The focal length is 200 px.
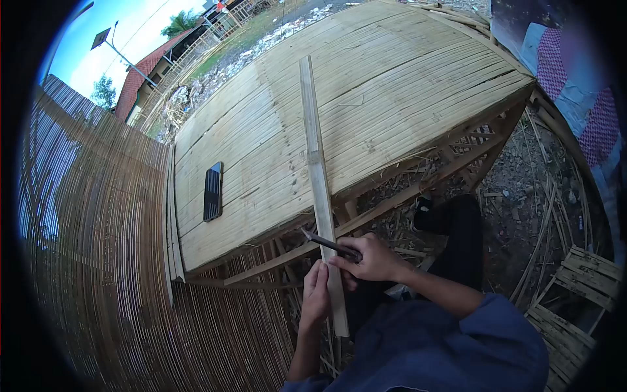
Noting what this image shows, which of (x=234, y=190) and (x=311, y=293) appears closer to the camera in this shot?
(x=311, y=293)

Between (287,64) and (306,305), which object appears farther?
(287,64)

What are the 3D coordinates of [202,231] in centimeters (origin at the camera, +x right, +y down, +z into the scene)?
(-35.5, 10.5, 48.7)

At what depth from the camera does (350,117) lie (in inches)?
15.24

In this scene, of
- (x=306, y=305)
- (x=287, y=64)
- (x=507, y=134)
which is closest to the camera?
(x=306, y=305)

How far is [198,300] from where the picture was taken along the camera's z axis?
61.1cm

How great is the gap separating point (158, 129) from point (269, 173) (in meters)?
7.092

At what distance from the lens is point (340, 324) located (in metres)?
0.336

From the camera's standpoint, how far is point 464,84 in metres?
0.295

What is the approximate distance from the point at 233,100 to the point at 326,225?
62.4cm

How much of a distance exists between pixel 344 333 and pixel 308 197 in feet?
0.937

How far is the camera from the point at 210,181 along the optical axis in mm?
509

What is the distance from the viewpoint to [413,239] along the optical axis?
1.025 meters

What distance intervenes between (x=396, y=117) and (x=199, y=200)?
575 mm

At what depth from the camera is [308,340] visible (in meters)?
0.300

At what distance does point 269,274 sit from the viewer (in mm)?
1083

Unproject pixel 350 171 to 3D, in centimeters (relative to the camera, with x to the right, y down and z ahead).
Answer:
(4.2, -4.0, 34.7)

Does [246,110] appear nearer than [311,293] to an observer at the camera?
No

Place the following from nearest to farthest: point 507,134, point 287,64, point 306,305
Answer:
point 306,305, point 507,134, point 287,64

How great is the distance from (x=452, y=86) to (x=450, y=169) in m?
0.250

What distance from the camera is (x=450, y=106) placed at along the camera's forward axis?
0.296m

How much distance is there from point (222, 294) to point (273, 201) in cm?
63.7

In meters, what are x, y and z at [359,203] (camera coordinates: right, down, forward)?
(0.201, 0.058, 1.248)
